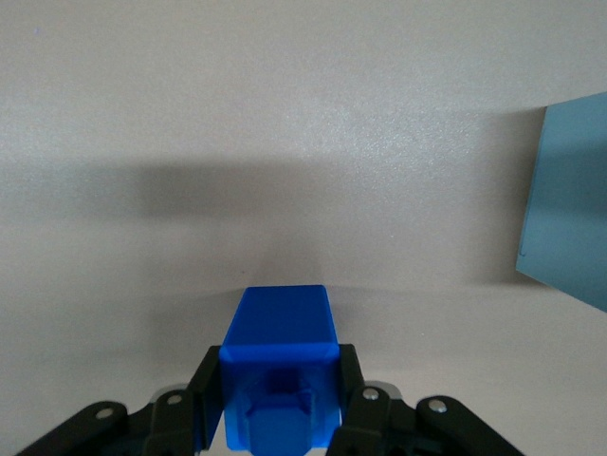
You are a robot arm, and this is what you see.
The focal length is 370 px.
- At what distance from the camera does the block located at (281, 380) appear? (Unit: inches)
- 5.3 inches.
- Which one's nearer, the spot at pixel (499, 187) or the spot at pixel (336, 390)?
- The spot at pixel (336, 390).
- Compute the depth of the spot at pixel (568, 283) in camera coordinates. (Unit: inches)
- 6.6 inches.
- What's the distance from my viewpoint to the spot at pixel (195, 66)? (Unit: inches)
- 7.2 inches.
- How far off is the spot at pixel (108, 218) from whoever took this picture? (Unit: inches)
- 7.7 inches.
